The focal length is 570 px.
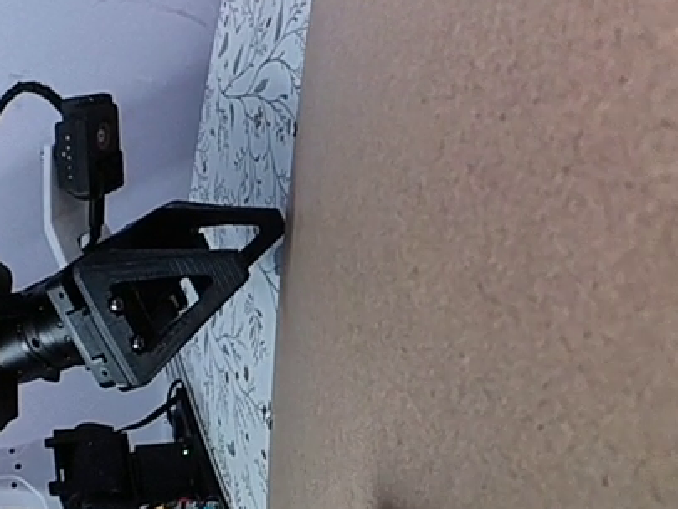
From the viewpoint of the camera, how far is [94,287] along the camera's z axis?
25.1 centimetres

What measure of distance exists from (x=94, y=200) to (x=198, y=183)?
0.872ft

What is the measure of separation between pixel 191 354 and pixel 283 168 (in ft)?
1.041

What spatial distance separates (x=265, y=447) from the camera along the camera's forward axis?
36.7 centimetres

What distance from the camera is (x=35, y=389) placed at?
0.696m

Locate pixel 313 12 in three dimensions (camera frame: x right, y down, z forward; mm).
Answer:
(-16, -132, 294)

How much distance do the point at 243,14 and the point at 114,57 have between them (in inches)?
7.74

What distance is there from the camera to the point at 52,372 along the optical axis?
0.317m

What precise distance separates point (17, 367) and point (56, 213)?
0.109m

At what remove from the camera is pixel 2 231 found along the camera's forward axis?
581 mm

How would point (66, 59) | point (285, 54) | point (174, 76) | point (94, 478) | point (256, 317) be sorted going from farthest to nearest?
point (174, 76) → point (66, 59) → point (94, 478) → point (256, 317) → point (285, 54)

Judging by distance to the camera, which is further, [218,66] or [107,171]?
[218,66]

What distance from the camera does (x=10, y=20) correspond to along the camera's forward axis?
0.484m

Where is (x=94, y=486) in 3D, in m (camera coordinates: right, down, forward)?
(-0.228, 0.210, 0.465)

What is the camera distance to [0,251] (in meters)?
0.589

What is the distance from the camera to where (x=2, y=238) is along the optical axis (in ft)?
1.915

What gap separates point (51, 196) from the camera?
0.277m

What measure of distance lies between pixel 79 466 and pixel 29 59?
0.402 meters

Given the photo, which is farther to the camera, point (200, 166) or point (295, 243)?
point (200, 166)

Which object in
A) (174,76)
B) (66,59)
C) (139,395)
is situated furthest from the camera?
(139,395)

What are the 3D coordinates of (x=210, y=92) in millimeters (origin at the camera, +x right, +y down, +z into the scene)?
(-123, -151, 517)

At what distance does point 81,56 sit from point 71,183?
13.05 inches

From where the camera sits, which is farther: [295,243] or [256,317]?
[256,317]
